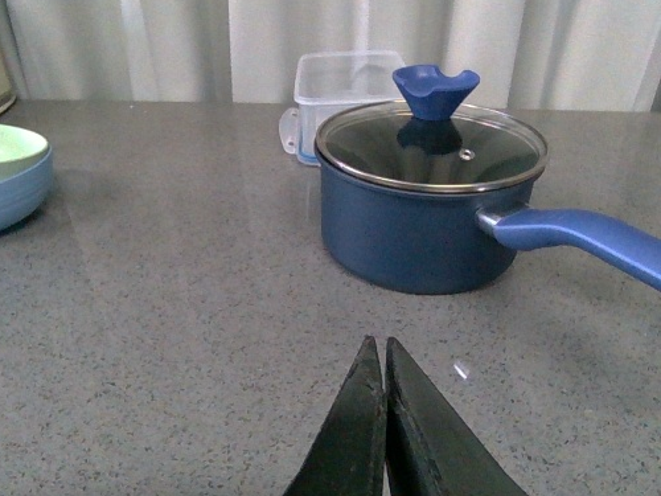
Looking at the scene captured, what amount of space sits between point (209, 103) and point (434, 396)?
735 millimetres

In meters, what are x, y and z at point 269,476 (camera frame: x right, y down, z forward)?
(-0.030, 0.113, 0.262)

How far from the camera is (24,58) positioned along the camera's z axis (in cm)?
74.4

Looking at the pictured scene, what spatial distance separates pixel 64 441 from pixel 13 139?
13.13 inches

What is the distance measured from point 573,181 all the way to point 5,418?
53.4cm

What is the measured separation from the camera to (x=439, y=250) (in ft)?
1.18

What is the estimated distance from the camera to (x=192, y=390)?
30.7 cm

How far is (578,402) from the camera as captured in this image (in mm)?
303

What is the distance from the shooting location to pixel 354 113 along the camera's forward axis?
0.44m

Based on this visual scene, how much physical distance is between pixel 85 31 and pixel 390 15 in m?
0.43

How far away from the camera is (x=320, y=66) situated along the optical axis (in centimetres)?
72.1

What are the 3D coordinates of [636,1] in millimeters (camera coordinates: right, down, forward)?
(396, -318, 671)

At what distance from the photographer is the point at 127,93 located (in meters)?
0.78

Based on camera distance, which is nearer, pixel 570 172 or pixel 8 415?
pixel 8 415

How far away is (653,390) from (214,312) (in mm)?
278

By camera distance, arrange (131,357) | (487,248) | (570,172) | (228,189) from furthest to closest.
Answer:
(570,172), (228,189), (487,248), (131,357)

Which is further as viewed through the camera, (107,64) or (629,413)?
(107,64)

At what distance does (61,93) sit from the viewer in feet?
2.52

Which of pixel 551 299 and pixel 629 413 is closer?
pixel 629 413

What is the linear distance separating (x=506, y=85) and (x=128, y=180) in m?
0.52

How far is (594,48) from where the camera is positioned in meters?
0.70

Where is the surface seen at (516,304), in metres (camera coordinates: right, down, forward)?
(0.132, 0.040, 0.377)

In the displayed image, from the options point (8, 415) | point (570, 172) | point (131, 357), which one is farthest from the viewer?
point (570, 172)
